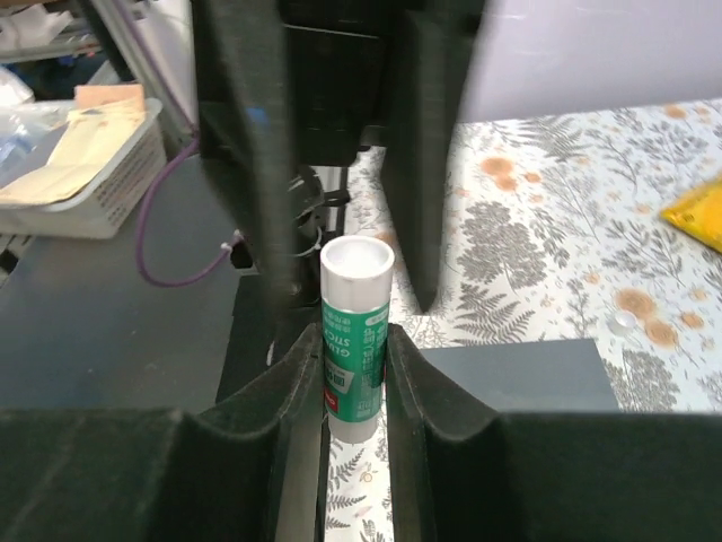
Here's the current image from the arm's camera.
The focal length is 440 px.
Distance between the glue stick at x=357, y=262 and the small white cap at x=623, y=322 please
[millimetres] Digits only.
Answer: 457
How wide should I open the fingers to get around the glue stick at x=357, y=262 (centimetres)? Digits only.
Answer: 1.8
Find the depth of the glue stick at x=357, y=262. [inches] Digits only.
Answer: 4.7
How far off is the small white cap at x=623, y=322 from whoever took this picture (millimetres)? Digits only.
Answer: 473
